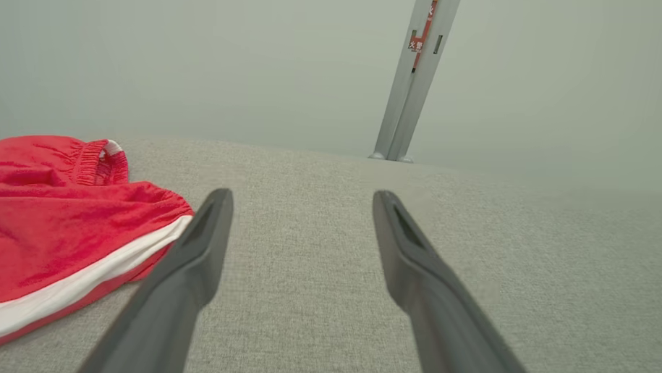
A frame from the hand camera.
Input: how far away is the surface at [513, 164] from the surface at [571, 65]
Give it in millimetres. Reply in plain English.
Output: It's about 231 mm.
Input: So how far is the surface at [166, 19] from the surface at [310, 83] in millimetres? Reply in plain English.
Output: Around 297 mm.
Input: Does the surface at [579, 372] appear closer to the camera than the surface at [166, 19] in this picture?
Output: Yes.
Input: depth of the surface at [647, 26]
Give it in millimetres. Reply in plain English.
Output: That's 707 mm.
